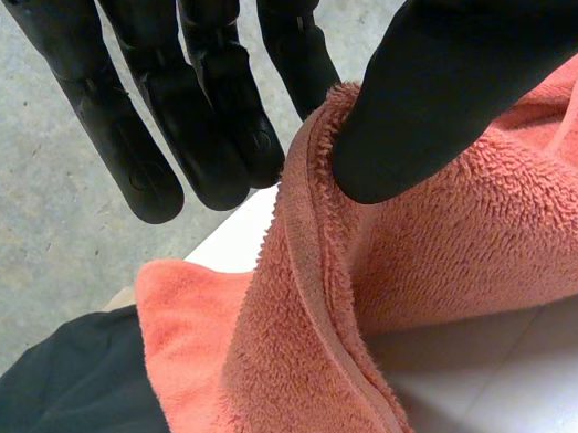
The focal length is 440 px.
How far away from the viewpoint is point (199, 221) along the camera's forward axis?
703 millimetres

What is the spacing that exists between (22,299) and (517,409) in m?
0.623

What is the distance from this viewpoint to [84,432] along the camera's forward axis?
10.56 inches

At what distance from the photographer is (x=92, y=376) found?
1.149 feet

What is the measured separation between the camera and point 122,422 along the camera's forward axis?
271mm

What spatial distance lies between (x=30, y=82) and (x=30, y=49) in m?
0.045

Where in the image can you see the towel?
(448, 278)

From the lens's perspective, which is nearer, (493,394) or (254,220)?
(493,394)

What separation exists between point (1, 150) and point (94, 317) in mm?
313

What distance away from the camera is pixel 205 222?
27.82 inches

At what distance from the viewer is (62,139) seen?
60.1 centimetres

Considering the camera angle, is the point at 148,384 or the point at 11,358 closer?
the point at 148,384

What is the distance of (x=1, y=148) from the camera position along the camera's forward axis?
1.864 feet

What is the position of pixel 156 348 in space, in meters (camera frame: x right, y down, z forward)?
(-0.107, 0.107, 0.346)

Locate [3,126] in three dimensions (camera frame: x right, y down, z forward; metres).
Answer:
(-0.386, -0.122, 0.567)

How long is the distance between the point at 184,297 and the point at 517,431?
27.8 centimetres

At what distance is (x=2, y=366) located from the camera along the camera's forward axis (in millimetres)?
591
